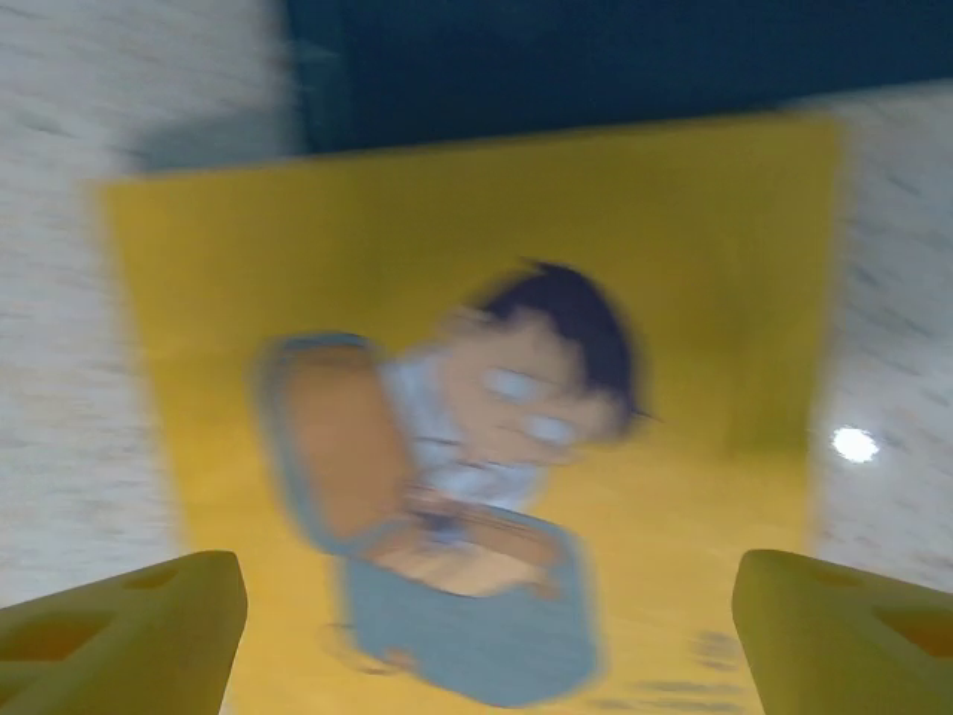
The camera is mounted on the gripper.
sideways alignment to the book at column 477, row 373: left by 0.2 cm
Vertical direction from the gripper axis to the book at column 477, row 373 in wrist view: up
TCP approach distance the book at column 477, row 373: 3.9 cm
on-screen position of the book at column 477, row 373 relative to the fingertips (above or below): above
